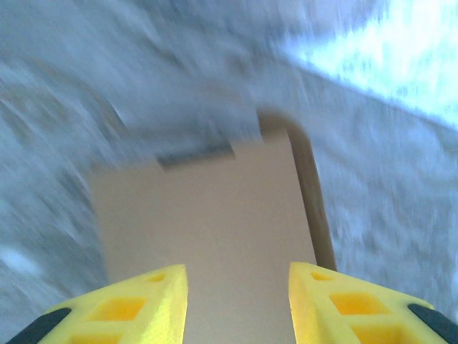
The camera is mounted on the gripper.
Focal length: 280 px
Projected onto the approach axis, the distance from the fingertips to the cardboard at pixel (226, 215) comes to 5.2 inches.
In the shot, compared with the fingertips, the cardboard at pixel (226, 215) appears higher.
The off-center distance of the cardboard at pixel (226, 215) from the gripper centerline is 0.3 inches to the left.
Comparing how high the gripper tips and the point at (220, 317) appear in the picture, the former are higher.
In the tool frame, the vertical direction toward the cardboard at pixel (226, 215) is down.
